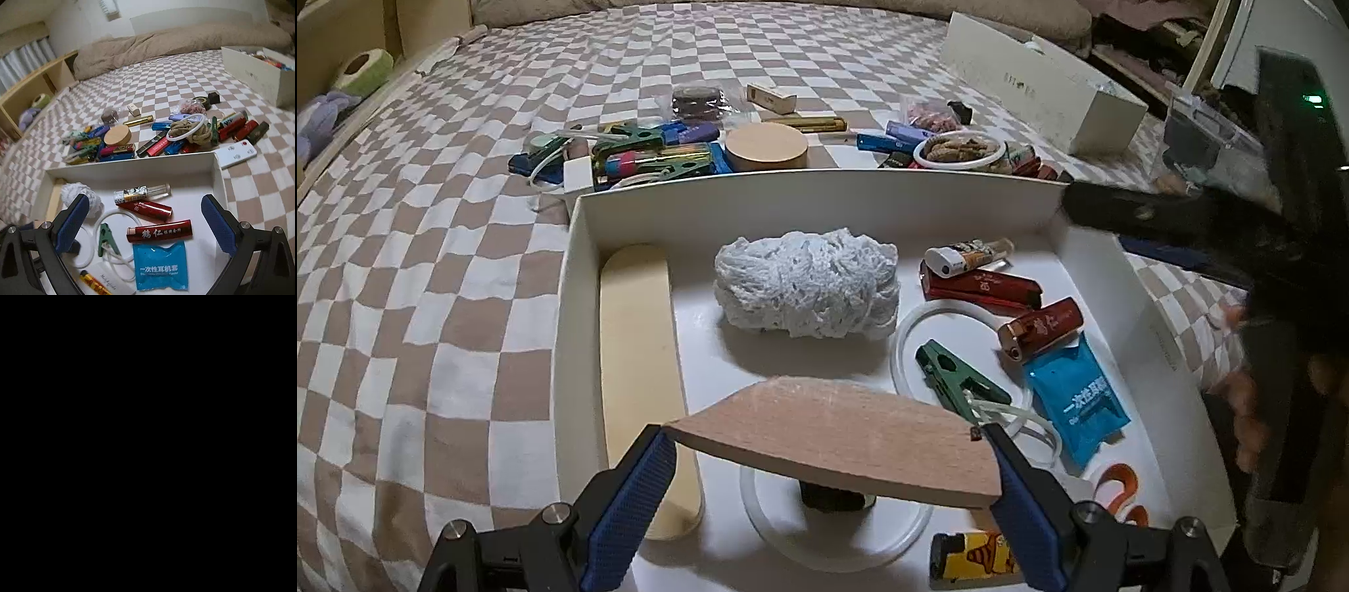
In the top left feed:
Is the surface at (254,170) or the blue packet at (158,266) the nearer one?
the blue packet at (158,266)
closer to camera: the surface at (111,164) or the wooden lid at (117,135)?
the surface at (111,164)
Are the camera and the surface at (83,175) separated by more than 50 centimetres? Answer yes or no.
no
